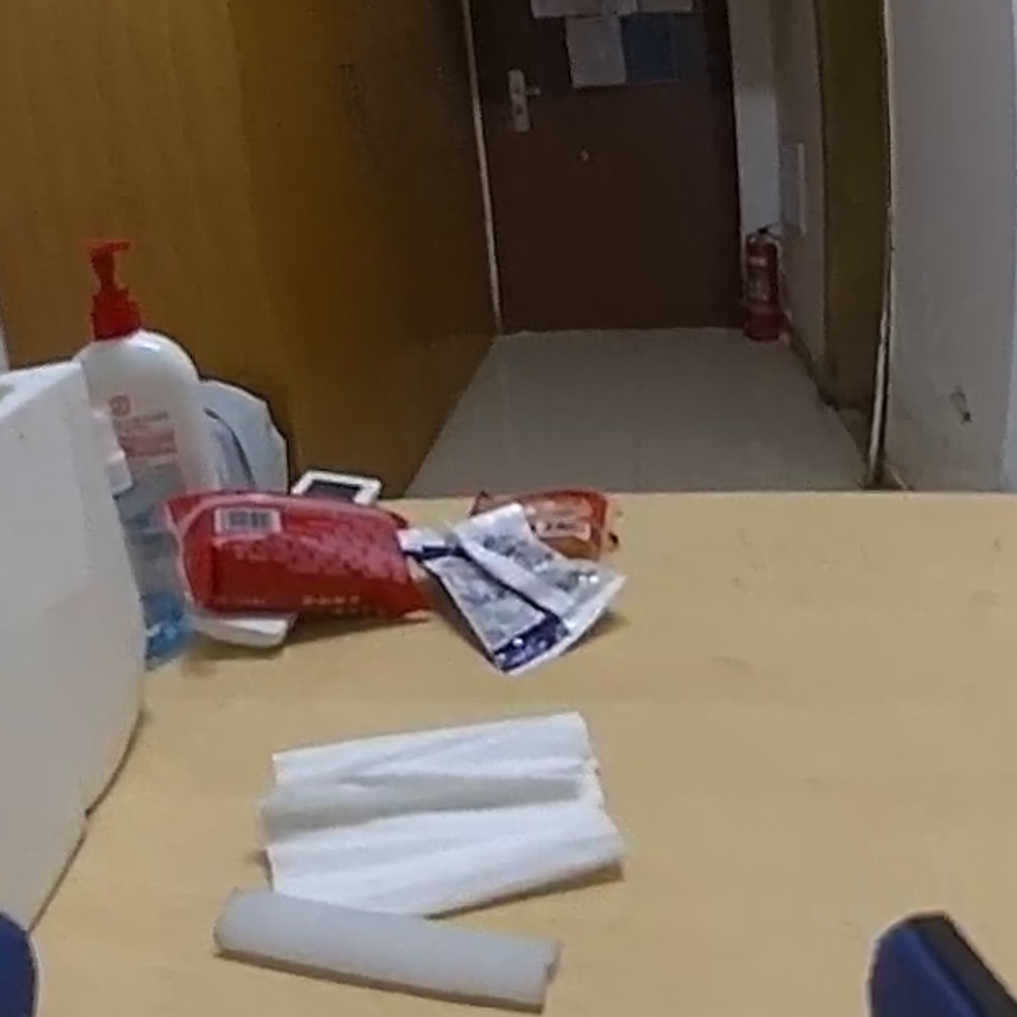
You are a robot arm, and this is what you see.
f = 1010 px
1. If the red pack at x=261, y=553 were perfectly sharp in this shot, would any blur on the white foam roll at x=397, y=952 come from it being behind the focus or in front of the focus?
in front of the focus
2. Compared with the spot now at the image centre, does the red pack slip out of the picture earlier or later when the camera turns left?
later
3. If a point cloud filter discards everything beyond a cutoff distance, which of the white foam roll or the red pack could survive while the other is cut?
the white foam roll
4. To shove the red pack toward the middle of the image, which side of it do you press on, right or left?
left
